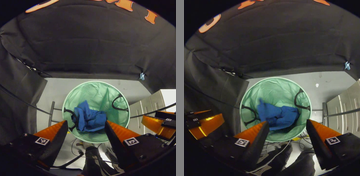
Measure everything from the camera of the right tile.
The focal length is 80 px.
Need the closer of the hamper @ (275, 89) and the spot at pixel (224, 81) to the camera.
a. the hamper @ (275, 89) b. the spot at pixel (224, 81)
a.
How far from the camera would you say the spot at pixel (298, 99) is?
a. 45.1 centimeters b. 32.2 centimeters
a.
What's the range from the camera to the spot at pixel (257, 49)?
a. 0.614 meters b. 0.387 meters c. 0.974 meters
a.
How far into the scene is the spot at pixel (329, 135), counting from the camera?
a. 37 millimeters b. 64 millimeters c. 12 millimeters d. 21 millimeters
b.
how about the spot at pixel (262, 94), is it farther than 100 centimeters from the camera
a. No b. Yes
a.
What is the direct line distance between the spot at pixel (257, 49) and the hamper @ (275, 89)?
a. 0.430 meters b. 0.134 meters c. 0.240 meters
a.
